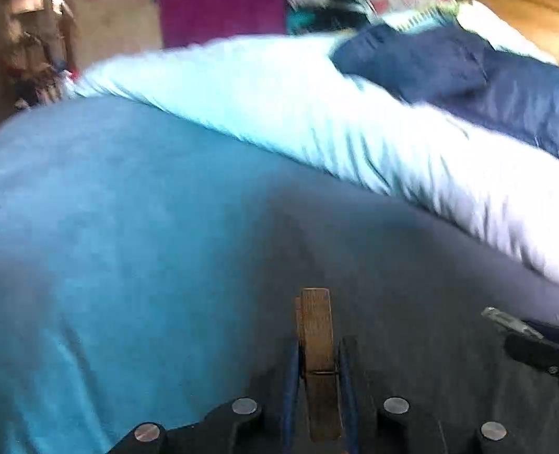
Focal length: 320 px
[request] Does this frame include the wooden clothespin? Format: JSON
[reply] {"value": true}
[request] Estimate the distance from the camera to the spot at pixel column 462, row 237. Use mm. Format: JSON
[reply] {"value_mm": 348}
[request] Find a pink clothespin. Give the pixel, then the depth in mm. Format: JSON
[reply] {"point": null, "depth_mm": null}
[request] Work out how far the spot at pixel column 397, row 220 is from the camera's viewpoint. Use mm. Format: JSON
[reply] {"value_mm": 372}
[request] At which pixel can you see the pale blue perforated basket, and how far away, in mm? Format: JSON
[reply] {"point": null, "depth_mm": null}
[request] Give a pixel on a blue bedsheet, and its distance along the optical axis in mm. Format: JSON
[reply] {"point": [107, 216], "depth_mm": 379}
